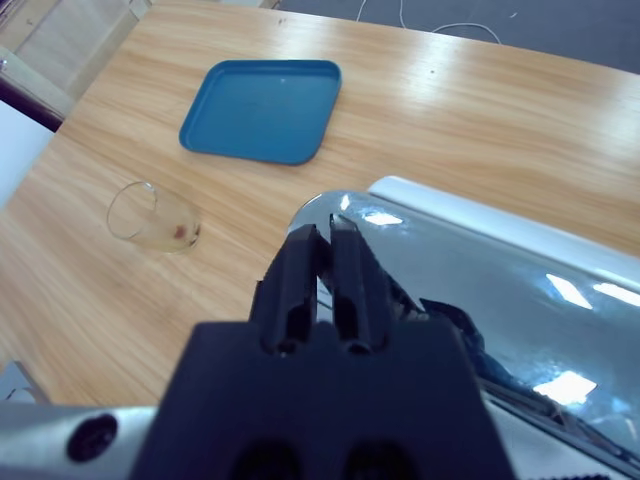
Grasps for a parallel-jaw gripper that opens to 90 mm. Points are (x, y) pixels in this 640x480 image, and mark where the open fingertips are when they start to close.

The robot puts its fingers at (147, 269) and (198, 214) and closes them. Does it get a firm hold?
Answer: No

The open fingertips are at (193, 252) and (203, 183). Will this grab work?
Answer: No

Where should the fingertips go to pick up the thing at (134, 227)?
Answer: [[130, 249], [165, 185]]

